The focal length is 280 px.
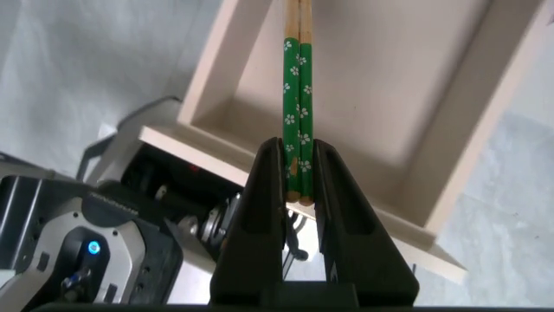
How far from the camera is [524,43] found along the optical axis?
1.067 feet

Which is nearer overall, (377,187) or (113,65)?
(377,187)

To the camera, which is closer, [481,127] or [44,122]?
[481,127]

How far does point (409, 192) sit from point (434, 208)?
0.08 metres

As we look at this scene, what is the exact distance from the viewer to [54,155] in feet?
3.38

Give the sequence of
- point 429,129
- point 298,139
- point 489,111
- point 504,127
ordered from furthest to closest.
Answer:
point 504,127 → point 429,129 → point 489,111 → point 298,139

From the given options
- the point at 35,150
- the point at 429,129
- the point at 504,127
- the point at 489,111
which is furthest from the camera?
the point at 35,150

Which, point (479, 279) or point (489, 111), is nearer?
point (489, 111)

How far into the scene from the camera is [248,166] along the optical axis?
0.34m

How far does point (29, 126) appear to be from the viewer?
1025mm

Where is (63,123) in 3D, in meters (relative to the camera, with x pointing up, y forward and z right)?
(0.114, 1.006, -0.760)

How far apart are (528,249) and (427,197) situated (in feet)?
2.46

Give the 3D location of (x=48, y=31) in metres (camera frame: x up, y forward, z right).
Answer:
(0.421, 0.959, -0.774)

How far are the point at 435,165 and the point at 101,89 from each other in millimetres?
1032

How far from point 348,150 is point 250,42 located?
0.793 ft

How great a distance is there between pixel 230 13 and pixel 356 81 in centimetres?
23.8

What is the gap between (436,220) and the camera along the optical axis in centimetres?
35.0

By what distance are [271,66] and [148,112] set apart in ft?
1.13

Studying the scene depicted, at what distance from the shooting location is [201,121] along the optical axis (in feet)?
1.30

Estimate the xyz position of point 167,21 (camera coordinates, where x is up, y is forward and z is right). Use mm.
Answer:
(435, 915, -352)

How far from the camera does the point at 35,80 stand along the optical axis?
0.99 metres

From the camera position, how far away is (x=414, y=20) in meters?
0.46

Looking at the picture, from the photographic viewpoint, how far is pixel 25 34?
0.97m
